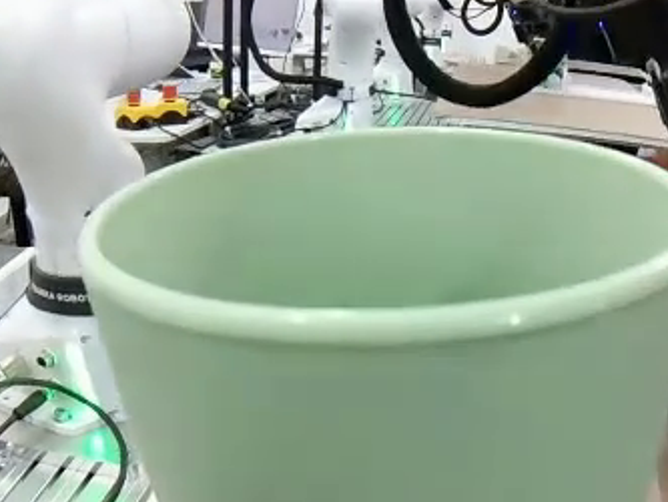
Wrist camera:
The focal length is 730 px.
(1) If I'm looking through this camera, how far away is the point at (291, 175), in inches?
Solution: The depth is 4.8 in.
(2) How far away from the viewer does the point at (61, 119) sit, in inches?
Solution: The depth is 21.0 in.
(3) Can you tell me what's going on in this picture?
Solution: A pale green, round, open-topped container fills the foreground of a robotics workspace, with white robot arms, cables and other equipment behind it.
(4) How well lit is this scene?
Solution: Brightly lit.
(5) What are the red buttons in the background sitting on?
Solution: They are on top of yellow bases.
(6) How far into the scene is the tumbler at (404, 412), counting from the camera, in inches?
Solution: It's roughly 2.4 in from the lens.
